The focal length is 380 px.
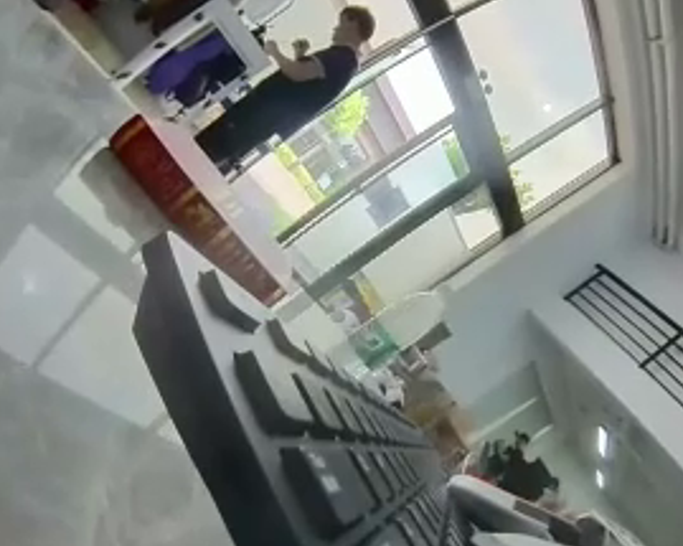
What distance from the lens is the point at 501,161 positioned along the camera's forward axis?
384.4 cm

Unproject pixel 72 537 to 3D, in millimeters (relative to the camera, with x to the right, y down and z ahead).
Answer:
(-106, 92, 110)

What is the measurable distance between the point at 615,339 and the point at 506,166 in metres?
2.441

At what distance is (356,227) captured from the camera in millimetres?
3915

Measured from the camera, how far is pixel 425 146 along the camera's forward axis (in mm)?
3702

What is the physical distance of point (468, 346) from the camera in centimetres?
443.1

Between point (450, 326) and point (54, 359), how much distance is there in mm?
4346

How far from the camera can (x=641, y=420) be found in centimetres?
306.3

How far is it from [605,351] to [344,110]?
3794 millimetres

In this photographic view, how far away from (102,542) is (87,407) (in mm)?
67

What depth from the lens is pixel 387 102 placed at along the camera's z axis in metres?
3.484

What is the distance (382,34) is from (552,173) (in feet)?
8.060

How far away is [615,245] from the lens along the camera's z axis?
4.359m

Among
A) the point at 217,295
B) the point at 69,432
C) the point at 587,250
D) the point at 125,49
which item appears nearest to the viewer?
the point at 217,295

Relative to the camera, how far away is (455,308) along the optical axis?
415.9 cm

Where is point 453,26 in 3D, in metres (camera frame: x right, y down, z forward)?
(0.924, -2.269, 3.199)

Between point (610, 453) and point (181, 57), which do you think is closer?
point (181, 57)

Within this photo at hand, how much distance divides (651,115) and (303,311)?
5024 millimetres

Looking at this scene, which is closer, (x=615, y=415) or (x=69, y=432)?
(x=69, y=432)

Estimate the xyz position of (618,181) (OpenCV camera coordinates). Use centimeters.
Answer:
(326.7, -125.1, 396.0)

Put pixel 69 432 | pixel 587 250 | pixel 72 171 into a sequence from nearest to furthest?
pixel 69 432 < pixel 72 171 < pixel 587 250

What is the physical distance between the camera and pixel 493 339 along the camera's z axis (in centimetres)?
447.6
